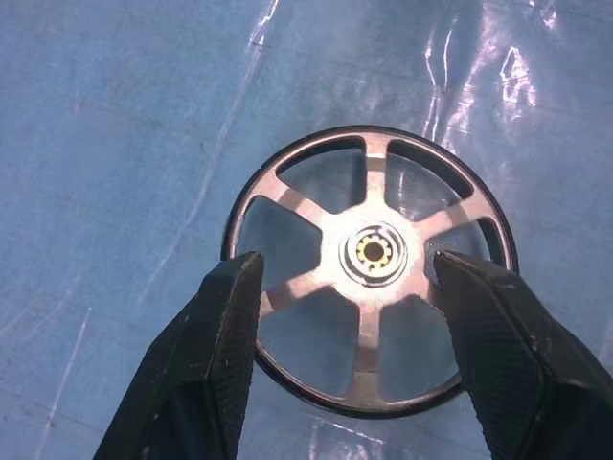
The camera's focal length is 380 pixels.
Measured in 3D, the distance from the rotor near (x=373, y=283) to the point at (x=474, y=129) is 7.0 cm.
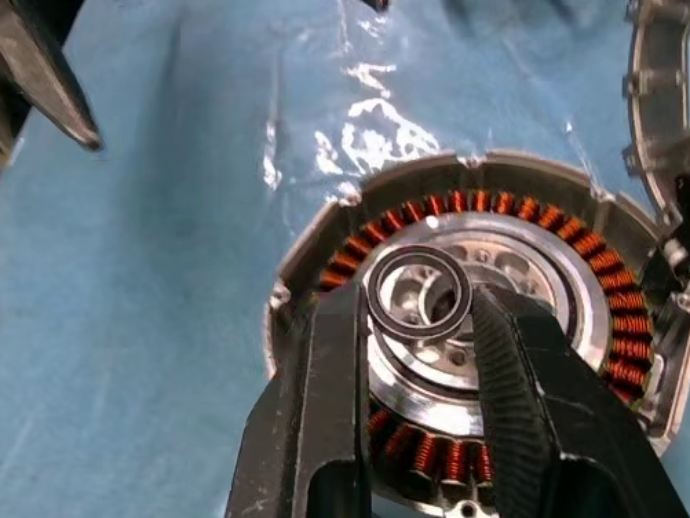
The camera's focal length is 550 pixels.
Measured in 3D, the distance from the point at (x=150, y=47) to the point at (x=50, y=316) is 16.2 cm.
